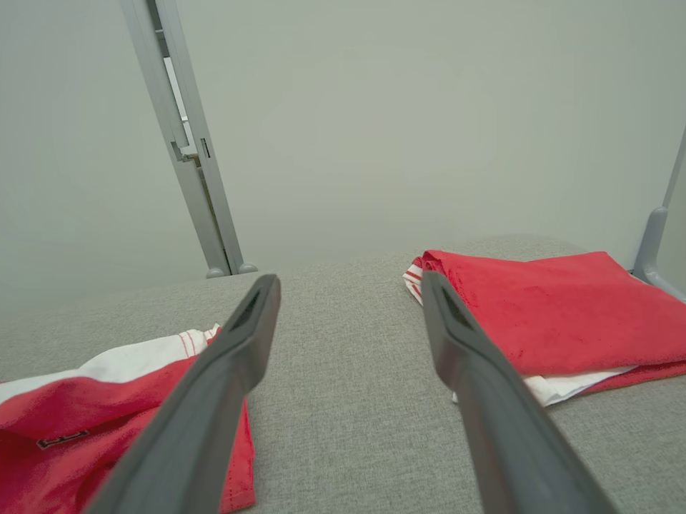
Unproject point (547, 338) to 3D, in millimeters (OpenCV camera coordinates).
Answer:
(143, 57, 248)

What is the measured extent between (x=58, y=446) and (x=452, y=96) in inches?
27.73

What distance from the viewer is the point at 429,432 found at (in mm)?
220

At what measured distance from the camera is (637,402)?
22.5cm

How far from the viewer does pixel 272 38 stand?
0.573m

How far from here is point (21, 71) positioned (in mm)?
552

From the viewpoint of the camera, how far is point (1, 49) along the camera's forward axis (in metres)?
0.535

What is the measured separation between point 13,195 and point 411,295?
766 mm

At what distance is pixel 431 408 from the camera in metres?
0.235

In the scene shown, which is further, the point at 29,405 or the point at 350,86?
the point at 350,86

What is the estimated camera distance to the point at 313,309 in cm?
34.7

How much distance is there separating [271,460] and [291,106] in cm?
57.0

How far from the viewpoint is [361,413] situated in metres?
0.236

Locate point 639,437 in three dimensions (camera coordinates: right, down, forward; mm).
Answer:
(175, 107, 205)

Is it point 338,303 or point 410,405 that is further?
point 338,303

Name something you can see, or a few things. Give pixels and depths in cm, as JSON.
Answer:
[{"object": "garment", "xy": [24, 428], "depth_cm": 18.9}]

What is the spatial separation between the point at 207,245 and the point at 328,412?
22.72 inches

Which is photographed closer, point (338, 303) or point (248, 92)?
point (338, 303)
